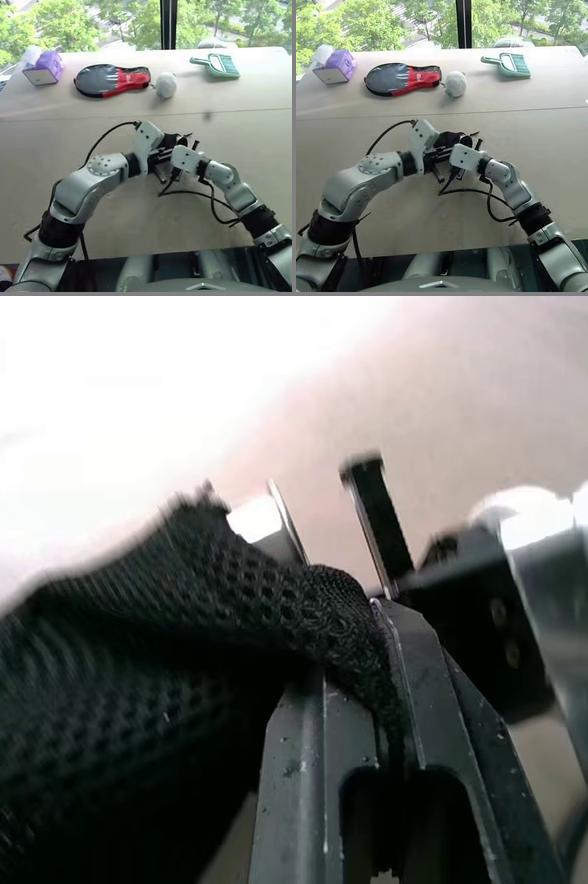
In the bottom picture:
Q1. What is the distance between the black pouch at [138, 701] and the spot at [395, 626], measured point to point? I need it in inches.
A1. 1.7 inches

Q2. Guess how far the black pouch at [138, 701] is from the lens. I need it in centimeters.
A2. 7.8 centimeters

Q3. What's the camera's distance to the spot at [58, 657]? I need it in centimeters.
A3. 8.8 centimeters

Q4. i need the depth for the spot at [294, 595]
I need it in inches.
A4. 2.9 inches

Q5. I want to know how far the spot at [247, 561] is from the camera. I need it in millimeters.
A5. 81 millimeters

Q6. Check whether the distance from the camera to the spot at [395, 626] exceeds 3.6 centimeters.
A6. yes

